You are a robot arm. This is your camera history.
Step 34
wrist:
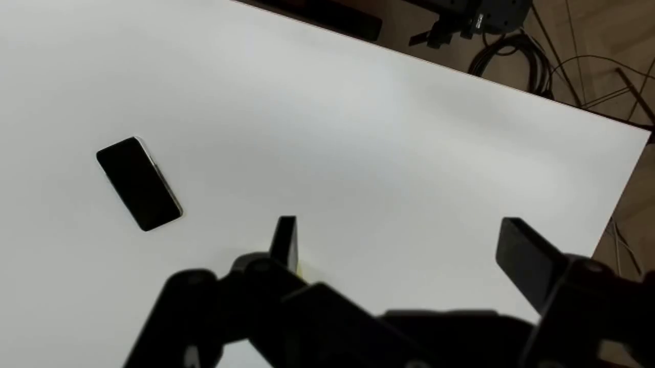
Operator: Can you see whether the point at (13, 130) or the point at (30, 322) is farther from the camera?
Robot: The point at (30, 322) is further away.
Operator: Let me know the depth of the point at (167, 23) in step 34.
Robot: It's about 21.6 inches away.
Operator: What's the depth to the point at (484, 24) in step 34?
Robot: About 24.2 inches from the camera.
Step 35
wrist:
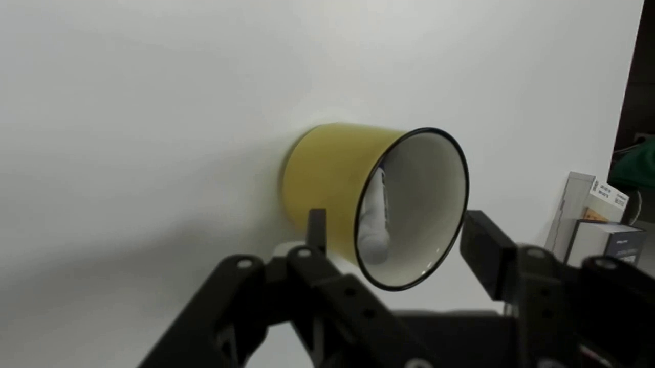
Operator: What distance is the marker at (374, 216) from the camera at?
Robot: That's 7.1 inches.
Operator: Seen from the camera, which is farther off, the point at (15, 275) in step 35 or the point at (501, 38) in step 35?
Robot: The point at (501, 38) in step 35 lies farther out.
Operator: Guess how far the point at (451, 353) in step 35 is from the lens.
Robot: I'd estimate 3.3 inches.
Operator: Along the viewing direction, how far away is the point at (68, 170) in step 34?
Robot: About 23.0 inches from the camera.
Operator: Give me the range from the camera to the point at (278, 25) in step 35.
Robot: 8.9 inches from the camera.
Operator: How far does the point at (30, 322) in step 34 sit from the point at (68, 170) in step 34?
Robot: About 11.3 inches apart.
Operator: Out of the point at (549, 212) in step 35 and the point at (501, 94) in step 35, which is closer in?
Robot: The point at (501, 94) in step 35 is nearer.
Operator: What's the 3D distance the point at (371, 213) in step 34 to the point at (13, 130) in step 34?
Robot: That's roughly 22.5 inches.
